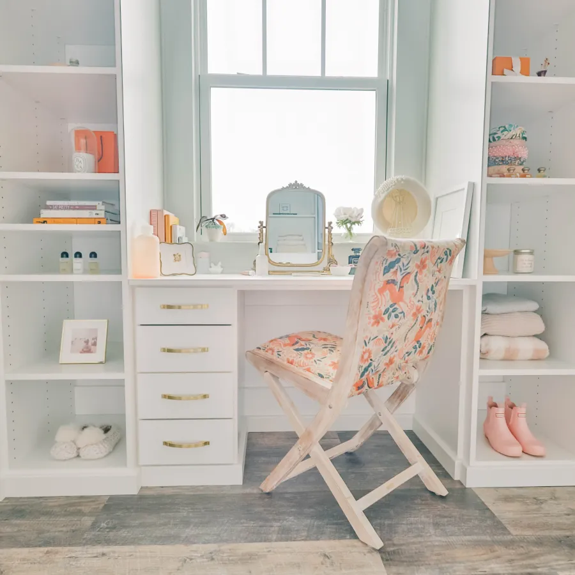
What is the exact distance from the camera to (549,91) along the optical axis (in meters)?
1.82

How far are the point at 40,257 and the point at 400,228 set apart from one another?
5.60ft

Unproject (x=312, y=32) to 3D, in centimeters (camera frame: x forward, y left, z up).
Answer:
(252, -14, 144)

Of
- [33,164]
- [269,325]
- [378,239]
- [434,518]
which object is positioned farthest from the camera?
[269,325]

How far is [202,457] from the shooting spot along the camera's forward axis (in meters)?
1.85

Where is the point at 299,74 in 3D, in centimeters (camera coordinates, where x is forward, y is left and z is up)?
(253, -7, 121)

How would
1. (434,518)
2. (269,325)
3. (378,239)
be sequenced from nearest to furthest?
(378,239), (434,518), (269,325)

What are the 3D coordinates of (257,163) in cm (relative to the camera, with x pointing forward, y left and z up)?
(253, 17, 70)

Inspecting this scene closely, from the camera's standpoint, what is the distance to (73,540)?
1.51 m

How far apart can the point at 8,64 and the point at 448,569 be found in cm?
238

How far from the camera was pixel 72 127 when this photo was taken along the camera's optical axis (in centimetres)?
221

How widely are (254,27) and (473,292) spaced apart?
1880 mm

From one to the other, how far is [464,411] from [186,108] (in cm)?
204

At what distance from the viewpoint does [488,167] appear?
1901mm

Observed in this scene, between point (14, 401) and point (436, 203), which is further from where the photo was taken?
point (436, 203)

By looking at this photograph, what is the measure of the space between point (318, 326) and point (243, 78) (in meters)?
1.43

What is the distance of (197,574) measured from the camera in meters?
1.35

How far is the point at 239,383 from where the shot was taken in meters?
2.11

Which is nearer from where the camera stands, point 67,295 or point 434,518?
point 434,518

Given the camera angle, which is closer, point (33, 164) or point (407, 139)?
point (33, 164)

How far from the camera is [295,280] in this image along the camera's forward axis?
5.90 feet

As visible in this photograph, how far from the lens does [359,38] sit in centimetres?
253

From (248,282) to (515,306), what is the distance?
1.23 m
